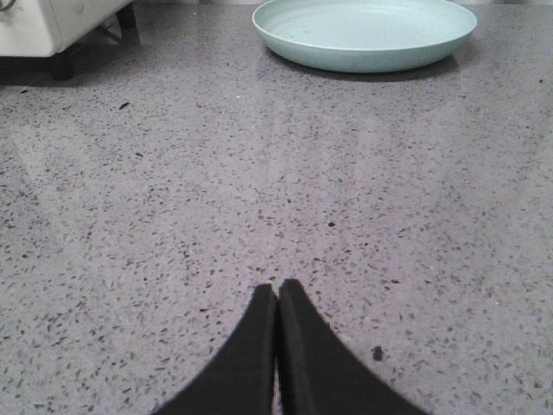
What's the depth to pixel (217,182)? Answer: 23.7 cm
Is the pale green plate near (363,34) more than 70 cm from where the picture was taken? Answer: No
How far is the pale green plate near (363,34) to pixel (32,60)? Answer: 30.4 cm
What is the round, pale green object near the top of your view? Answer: It is a plate, or a shallow dish.
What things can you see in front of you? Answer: I can see a pale green plate, part of a white object with dark feet, and my dark gripper over a speckled countertop.
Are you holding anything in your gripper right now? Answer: No, nothing.
